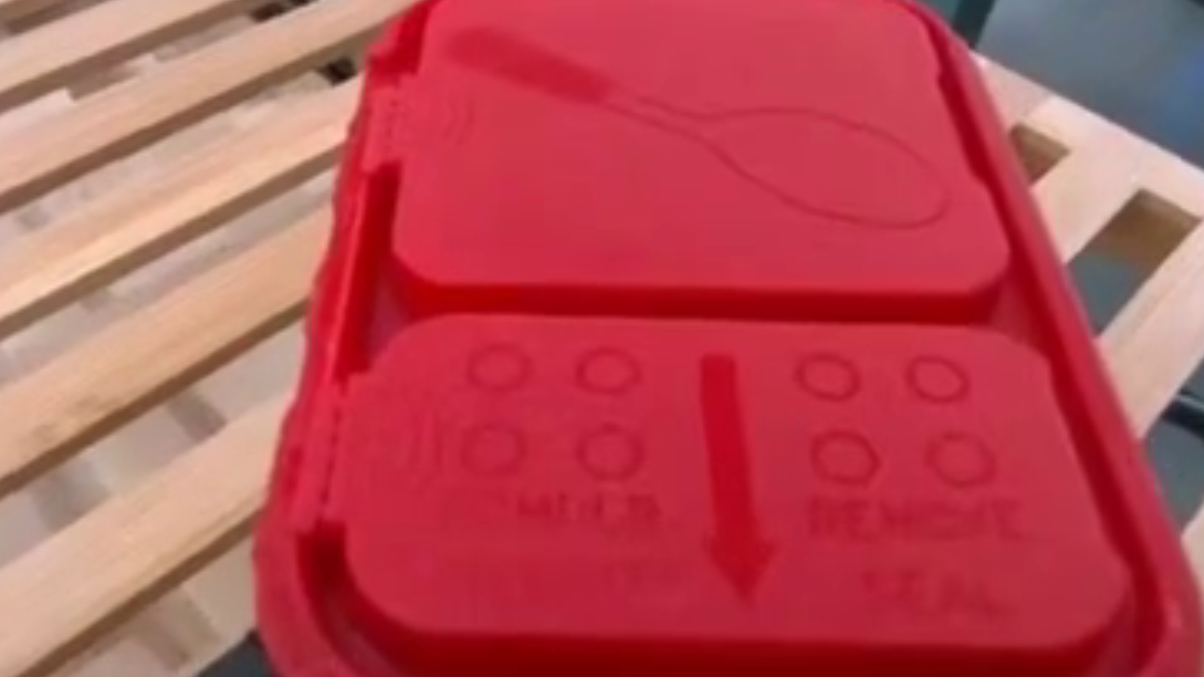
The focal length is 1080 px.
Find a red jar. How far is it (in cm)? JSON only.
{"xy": [728, 496], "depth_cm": 5.7}
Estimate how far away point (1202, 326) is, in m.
0.169
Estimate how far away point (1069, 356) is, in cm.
6.6
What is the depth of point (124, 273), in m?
0.163
